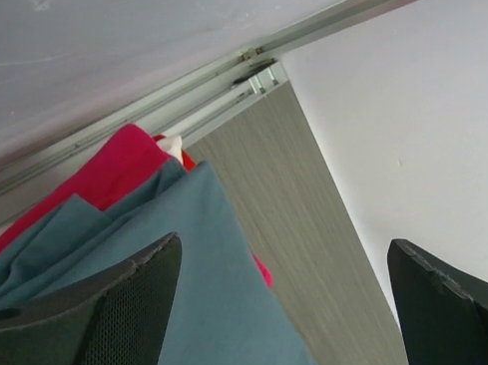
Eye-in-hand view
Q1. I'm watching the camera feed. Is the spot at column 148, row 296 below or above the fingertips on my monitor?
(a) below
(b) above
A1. a

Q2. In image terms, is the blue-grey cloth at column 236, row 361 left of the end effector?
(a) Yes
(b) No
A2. a

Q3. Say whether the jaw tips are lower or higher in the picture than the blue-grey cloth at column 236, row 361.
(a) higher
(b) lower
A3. a

